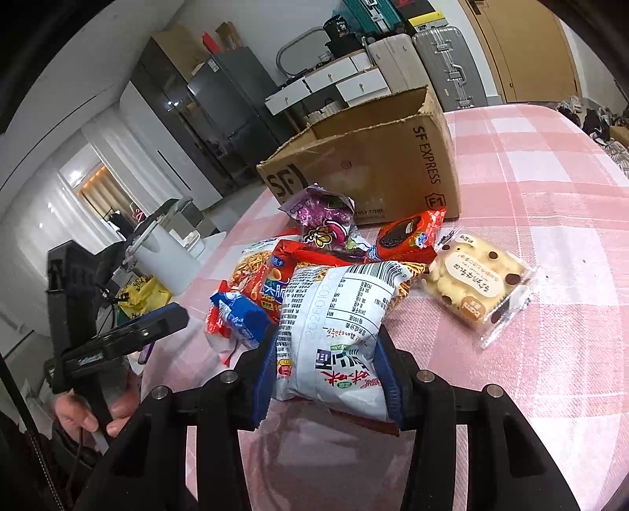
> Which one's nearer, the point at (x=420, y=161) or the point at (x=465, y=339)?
point at (x=465, y=339)
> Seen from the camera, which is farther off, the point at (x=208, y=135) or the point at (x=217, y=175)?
point at (x=217, y=175)
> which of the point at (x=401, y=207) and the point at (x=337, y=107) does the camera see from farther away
point at (x=337, y=107)
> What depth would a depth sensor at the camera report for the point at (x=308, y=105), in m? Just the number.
2.0
